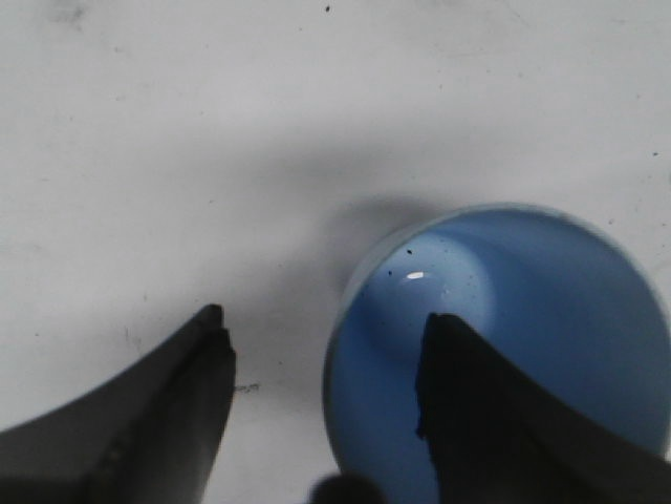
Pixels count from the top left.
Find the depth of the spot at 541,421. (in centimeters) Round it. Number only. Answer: 8
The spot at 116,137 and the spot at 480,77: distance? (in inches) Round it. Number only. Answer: 5
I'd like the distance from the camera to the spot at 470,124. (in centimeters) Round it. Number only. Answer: 19
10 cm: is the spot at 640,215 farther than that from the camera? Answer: Yes.
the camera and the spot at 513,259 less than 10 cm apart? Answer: No.
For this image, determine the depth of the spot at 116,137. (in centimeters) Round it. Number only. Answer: 18
